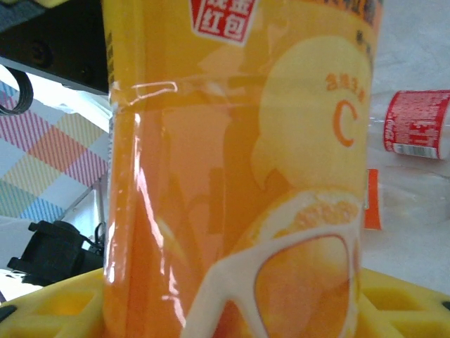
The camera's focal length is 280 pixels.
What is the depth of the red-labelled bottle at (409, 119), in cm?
26.2
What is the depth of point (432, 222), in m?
0.24
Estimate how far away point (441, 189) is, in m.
0.25
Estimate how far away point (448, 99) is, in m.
0.23
